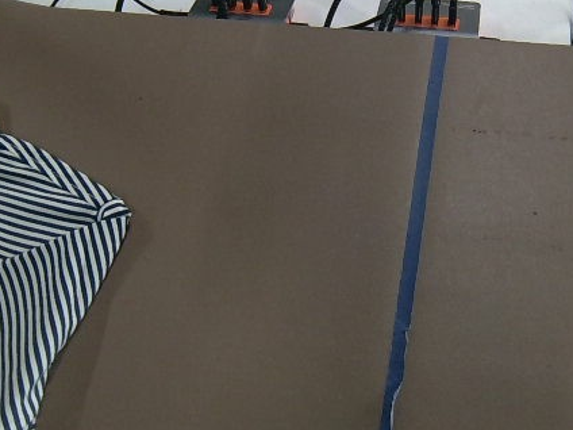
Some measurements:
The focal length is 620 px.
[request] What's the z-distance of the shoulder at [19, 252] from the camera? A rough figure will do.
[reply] 44 cm
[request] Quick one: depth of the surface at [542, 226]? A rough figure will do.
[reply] 39 cm
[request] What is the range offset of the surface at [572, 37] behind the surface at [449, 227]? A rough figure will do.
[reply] 16 cm
